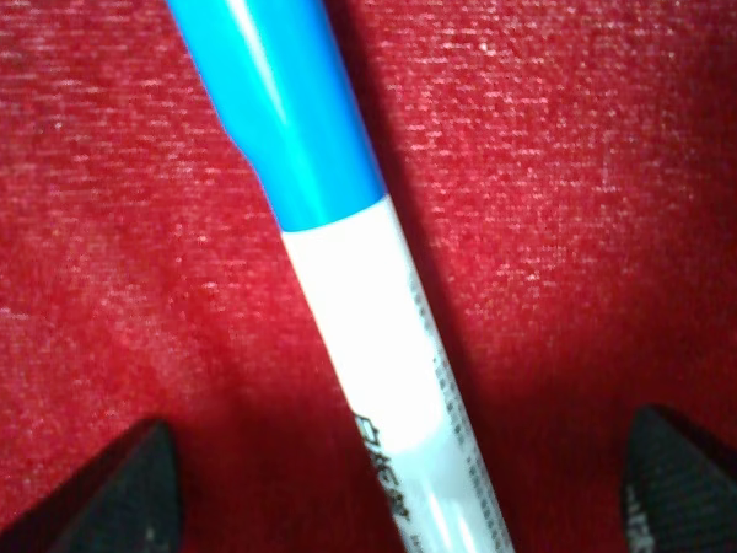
estimated depth of the point at column 456, row 263: 0.106 metres.
the point at column 667, row 164 distance from lens: 0.103 metres.
the point at column 724, row 511 distance to camera: 0.093 metres.
depth to the point at column 84, row 70: 0.095 metres.
depth reading for the point at column 559, row 246: 0.106 metres.
